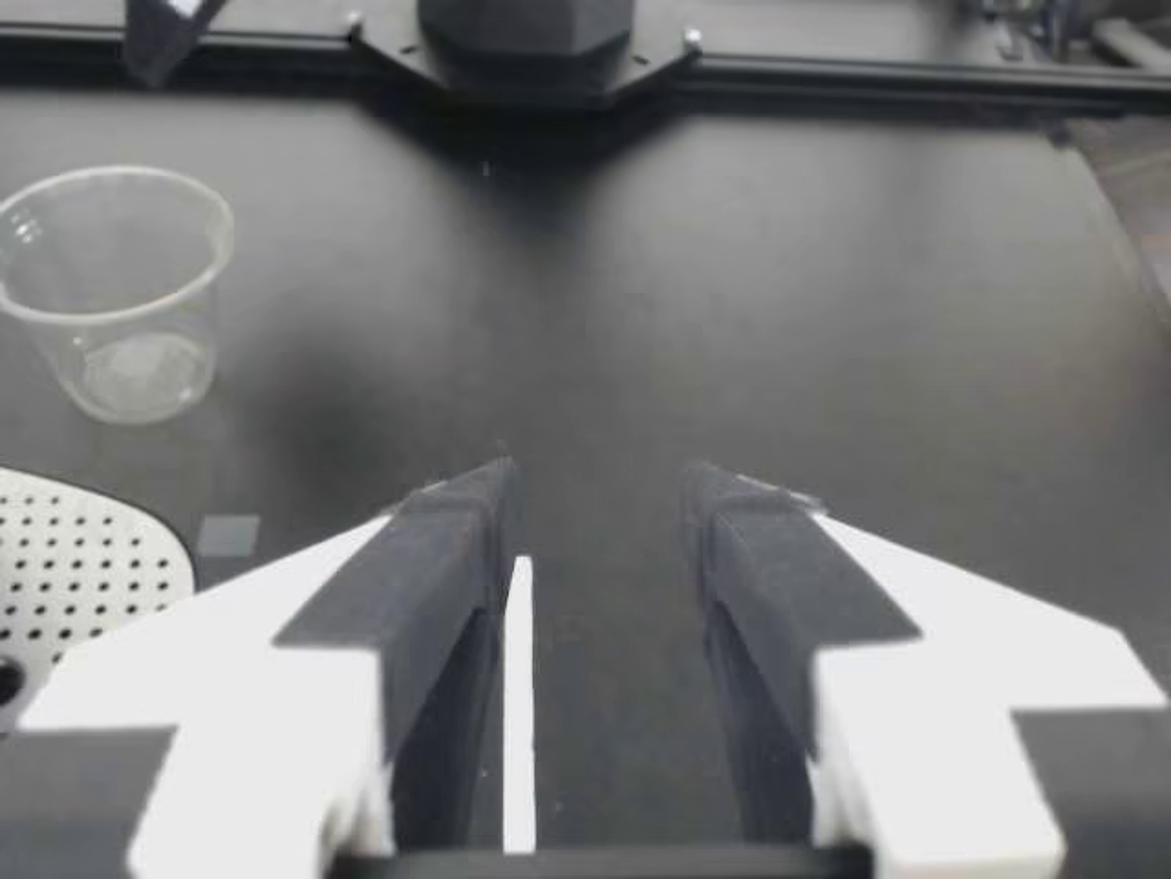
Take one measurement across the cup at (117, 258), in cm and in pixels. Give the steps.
Real size ≈ 10.2 cm
Edges: (117, 167), (117, 422)
Size in pixels = 422 − 167 = 255 px
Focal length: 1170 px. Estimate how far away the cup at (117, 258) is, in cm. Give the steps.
Depth = focal length × real size ÷ size in pixels = 1170 × 10.2 ÷ 255 = 46.8 cm
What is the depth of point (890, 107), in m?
0.665
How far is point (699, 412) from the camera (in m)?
0.491
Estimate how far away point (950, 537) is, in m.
0.458
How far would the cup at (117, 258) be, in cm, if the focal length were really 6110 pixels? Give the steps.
Depth = focal length × real size ÷ size in pixels = 6110 × 10.2 ÷ 255 = 244.4 cm
